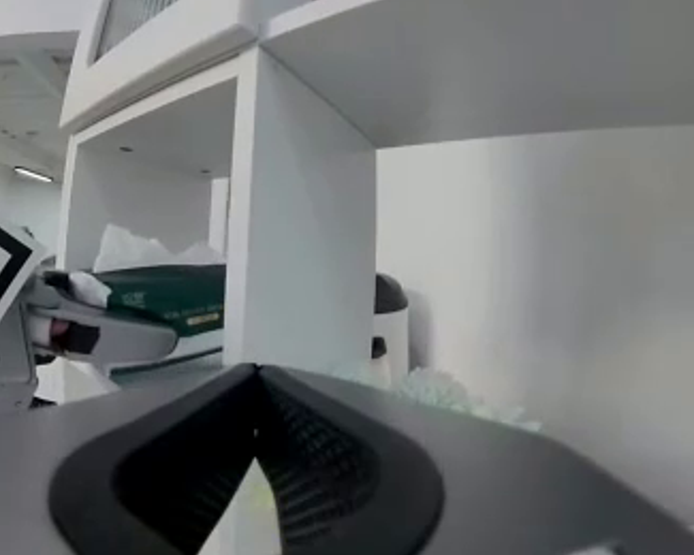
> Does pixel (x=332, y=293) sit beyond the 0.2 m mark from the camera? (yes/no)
Yes
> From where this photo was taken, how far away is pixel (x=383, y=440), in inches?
2.8 in
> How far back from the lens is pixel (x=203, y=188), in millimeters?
444 mm
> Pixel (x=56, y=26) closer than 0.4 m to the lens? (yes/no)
No
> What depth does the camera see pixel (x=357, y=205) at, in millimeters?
296 mm
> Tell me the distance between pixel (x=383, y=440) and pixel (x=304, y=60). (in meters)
0.202 m
